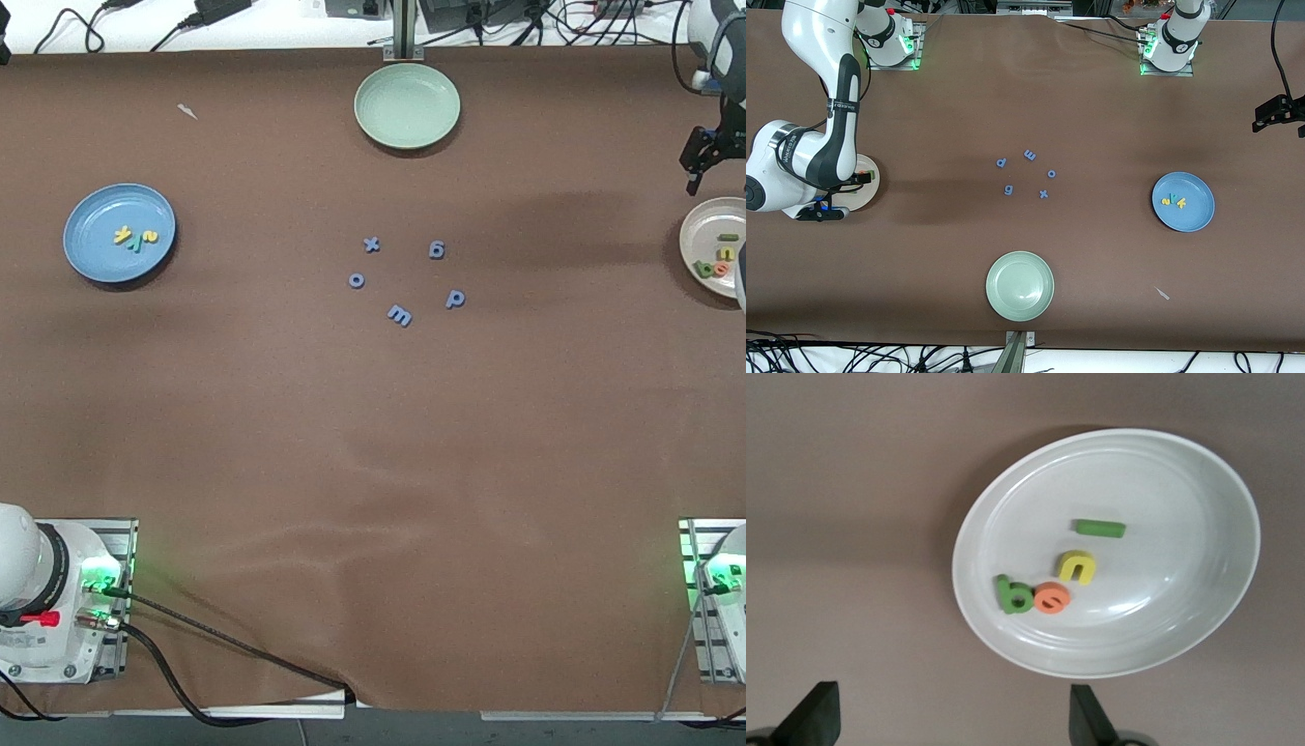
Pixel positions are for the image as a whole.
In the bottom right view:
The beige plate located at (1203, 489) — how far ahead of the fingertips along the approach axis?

8.4 cm.

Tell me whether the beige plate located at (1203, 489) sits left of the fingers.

no

